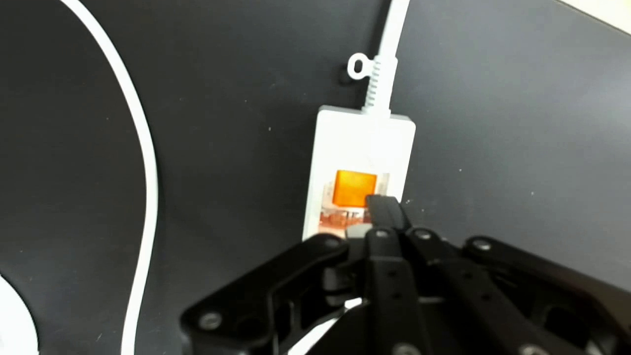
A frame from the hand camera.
(1) nearer the camera? the white lead near (151, 183) or the orange switch near (353, 187)
Solution: The orange switch
(2) nearer the camera? pixel (531, 288) or pixel (414, 188)
Solution: Pixel (531, 288)
(3) nearer the camera? pixel (39, 329) or pixel (441, 81)
Solution: Pixel (441, 81)
